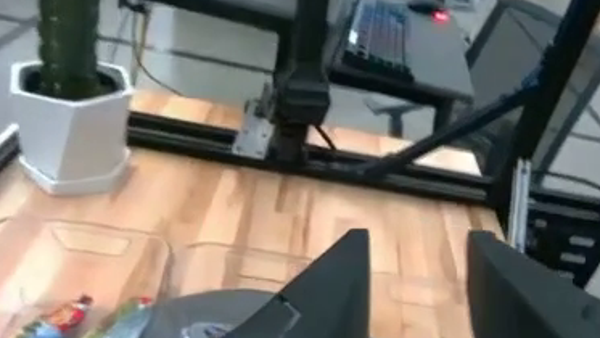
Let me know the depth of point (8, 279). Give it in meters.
Estimated at 0.595 m.
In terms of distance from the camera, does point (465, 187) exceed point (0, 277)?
yes
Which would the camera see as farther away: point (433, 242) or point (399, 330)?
That would be point (433, 242).
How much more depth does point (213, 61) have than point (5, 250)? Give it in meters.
by 2.505 m
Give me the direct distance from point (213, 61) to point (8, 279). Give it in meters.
Best guess: 2.650 m.
